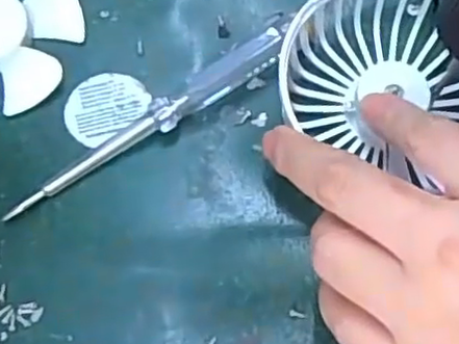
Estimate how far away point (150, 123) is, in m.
0.27
